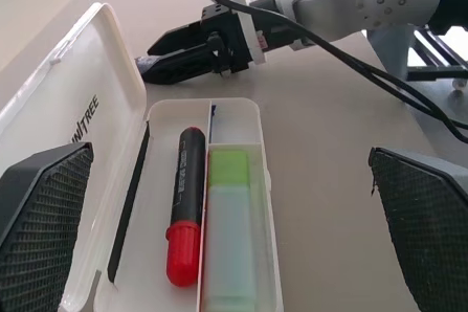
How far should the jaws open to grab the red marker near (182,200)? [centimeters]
1.8 centimeters

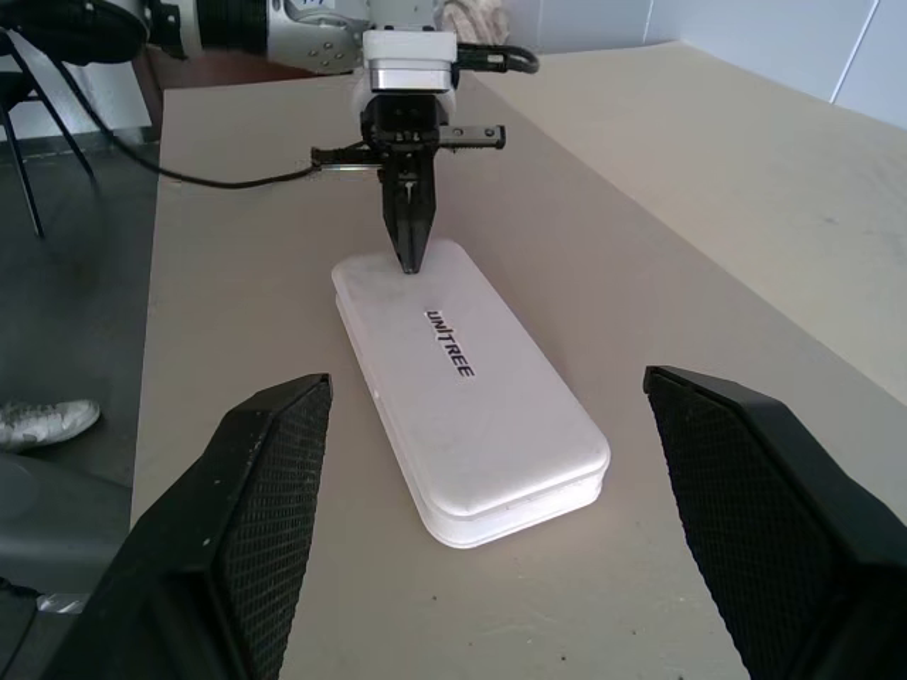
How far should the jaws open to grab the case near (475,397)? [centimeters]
9.0 centimeters

